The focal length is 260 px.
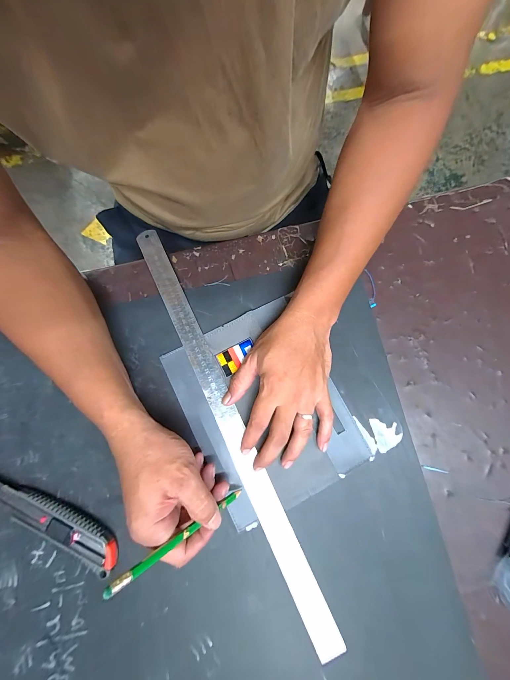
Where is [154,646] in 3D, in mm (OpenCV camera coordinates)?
(-104, 318, 269)

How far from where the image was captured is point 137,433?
242 millimetres

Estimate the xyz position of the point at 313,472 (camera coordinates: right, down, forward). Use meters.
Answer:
(0.067, 0.152, 0.297)

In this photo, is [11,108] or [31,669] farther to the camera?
[31,669]

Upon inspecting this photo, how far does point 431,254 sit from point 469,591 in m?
0.390

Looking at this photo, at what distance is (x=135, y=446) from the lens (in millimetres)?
236

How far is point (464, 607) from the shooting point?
274mm

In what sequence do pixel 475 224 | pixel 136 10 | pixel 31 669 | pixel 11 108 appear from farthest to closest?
1. pixel 475 224
2. pixel 31 669
3. pixel 11 108
4. pixel 136 10

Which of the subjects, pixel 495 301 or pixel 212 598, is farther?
pixel 495 301

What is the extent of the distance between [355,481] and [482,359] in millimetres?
218

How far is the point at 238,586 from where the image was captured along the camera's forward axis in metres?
0.277

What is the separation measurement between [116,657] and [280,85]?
1.810 feet

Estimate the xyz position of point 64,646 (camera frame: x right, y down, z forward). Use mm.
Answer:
(-197, 318, 269)

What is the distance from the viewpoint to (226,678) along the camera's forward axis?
26.0 centimetres

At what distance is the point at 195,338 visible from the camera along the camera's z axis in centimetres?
32.5

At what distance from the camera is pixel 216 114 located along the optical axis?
234 mm

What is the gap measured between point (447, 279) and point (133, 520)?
0.442 m

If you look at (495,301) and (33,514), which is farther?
(495,301)

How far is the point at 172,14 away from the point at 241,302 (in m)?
0.239

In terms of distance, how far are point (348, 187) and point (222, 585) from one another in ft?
1.458

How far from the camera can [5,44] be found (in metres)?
0.167

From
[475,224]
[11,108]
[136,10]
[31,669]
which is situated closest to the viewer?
[136,10]

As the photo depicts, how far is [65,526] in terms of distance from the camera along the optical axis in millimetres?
277
